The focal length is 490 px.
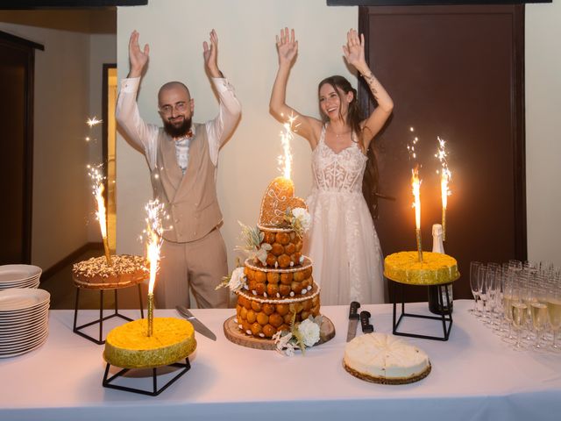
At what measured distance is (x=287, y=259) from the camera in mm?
1718

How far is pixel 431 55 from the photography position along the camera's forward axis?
3641mm

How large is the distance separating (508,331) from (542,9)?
2.91 m

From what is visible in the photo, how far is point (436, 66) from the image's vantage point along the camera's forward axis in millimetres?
3645

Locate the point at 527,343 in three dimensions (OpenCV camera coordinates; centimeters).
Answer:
(84, 45, 167)

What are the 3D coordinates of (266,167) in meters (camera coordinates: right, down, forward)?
(-0.10, -0.32, 3.74)

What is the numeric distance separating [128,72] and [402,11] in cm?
207

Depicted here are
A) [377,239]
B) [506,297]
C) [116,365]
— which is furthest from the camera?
[377,239]

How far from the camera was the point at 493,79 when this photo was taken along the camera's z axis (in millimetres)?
3648

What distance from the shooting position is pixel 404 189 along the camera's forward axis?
3.70 meters

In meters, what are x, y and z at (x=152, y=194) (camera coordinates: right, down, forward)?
(-0.96, -0.12, 3.71)

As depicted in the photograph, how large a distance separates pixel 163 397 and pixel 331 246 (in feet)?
6.71

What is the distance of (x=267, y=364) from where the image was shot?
1.54m

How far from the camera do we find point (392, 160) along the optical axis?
3.67m

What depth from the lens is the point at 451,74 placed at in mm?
3648

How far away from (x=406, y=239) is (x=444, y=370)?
7.49 feet

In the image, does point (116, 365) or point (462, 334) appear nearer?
point (116, 365)

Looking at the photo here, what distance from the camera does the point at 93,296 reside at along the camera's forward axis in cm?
519

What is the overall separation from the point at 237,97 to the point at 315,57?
0.65 metres

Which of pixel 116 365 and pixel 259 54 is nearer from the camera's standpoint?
pixel 116 365

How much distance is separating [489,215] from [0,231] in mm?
4254

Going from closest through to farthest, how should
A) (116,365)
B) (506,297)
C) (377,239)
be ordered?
(116,365) → (506,297) → (377,239)
